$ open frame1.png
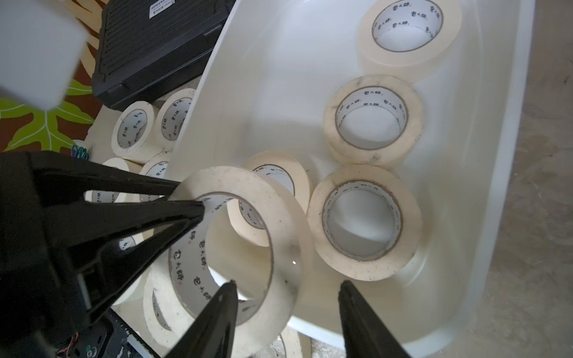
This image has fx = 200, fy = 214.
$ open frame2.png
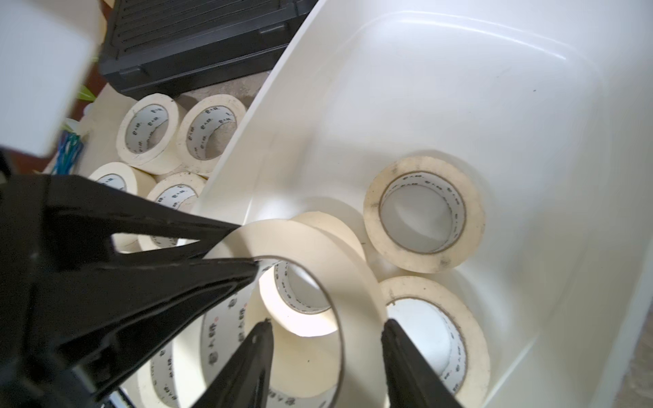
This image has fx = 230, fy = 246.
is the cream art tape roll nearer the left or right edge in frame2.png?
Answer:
Right
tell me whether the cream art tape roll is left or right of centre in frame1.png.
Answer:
Right
